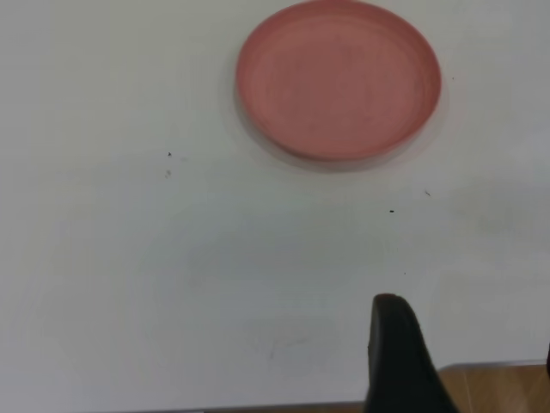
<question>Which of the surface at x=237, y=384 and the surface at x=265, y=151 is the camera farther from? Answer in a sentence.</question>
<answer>Ranking the surface at x=237, y=384 and the surface at x=265, y=151 by depth, the farther comes out as the surface at x=265, y=151.</answer>
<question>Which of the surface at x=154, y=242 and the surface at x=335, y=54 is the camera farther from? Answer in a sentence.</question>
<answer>Ranking the surface at x=154, y=242 and the surface at x=335, y=54 by depth, the farther comes out as the surface at x=335, y=54.</answer>
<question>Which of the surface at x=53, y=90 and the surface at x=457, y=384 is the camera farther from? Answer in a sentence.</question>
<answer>Ranking the surface at x=53, y=90 and the surface at x=457, y=384 by depth, the farther comes out as the surface at x=53, y=90.</answer>
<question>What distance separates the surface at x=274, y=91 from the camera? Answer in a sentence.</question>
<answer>From the viewpoint of this photo, the surface at x=274, y=91 is 20.7 inches away.</answer>
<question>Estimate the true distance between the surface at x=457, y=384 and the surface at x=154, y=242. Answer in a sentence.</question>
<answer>The Euclidean distance from the surface at x=457, y=384 to the surface at x=154, y=242 measures 10.7 inches.</answer>
